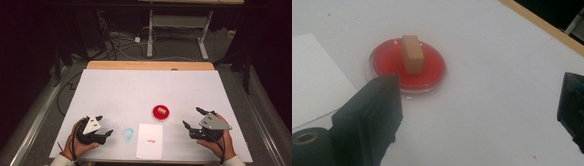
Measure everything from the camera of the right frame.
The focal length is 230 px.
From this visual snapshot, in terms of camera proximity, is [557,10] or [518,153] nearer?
[518,153]

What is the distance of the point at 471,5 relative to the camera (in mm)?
400

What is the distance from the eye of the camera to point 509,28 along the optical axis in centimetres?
37.6

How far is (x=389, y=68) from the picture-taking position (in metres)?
0.228

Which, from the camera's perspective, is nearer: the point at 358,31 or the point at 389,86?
the point at 389,86

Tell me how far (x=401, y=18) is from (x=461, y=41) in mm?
89

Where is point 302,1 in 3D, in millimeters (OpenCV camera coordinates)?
(-164, -99, 291)

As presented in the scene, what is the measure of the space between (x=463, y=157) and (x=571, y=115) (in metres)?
0.124

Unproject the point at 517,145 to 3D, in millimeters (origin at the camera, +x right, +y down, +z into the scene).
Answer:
(78, 62, 214)

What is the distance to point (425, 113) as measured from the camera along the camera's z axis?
0.216m

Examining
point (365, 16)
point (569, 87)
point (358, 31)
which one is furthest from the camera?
point (365, 16)

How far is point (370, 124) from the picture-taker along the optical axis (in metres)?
0.071

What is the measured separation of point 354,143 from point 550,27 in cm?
50.7

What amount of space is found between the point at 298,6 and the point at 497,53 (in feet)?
0.842

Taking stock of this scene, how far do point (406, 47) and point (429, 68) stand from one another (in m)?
0.036

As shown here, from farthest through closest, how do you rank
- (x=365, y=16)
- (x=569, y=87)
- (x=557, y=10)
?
(x=557, y=10) → (x=365, y=16) → (x=569, y=87)

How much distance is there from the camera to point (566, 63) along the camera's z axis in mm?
345

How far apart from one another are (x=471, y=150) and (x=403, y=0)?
0.839 feet

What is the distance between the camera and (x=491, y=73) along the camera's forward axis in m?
0.281

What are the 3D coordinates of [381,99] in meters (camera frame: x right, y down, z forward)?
(-0.019, 0.006, 0.081)

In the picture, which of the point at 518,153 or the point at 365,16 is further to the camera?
the point at 365,16

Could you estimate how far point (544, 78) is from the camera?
301 millimetres

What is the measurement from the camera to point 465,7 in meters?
0.389
